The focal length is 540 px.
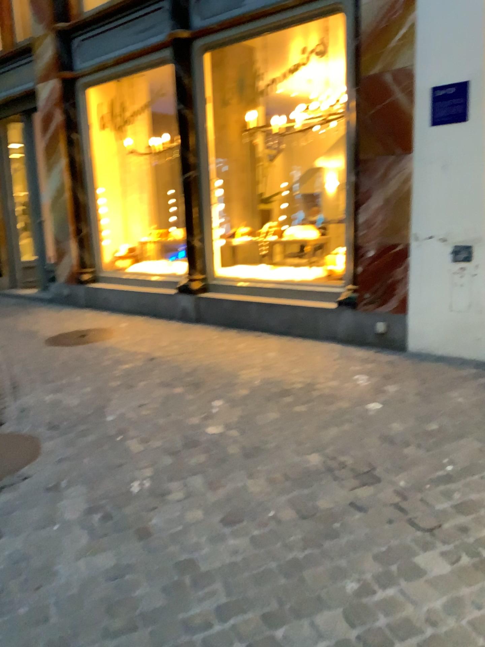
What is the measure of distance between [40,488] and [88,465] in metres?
0.27

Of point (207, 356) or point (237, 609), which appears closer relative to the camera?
point (237, 609)

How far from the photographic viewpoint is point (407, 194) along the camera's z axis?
4316mm

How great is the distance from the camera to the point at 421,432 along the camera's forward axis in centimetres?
293

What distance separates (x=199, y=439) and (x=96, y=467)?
57 cm

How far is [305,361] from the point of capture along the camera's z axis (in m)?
4.32

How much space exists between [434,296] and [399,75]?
1.73 metres

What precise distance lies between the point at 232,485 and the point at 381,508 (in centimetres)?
67

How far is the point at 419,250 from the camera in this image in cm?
432

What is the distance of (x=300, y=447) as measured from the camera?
111 inches

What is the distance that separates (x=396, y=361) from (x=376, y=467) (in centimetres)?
179

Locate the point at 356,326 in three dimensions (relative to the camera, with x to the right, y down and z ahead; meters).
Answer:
(1.03, 0.09, 4.86)

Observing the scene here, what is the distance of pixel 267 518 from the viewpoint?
2215 millimetres

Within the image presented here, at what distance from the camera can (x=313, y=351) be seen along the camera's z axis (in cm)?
458

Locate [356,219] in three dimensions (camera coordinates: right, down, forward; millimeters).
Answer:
(1031, -866, 4848)

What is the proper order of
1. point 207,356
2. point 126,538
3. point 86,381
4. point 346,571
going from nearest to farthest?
point 346,571
point 126,538
point 86,381
point 207,356

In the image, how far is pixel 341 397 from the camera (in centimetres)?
353

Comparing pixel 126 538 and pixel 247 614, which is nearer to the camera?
pixel 247 614

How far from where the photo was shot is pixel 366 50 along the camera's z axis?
14.3ft

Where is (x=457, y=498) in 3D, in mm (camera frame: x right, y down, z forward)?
(911, 766, 2279)

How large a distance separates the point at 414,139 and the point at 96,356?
321cm

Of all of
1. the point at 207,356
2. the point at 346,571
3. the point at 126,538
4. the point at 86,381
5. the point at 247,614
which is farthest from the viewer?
the point at 207,356
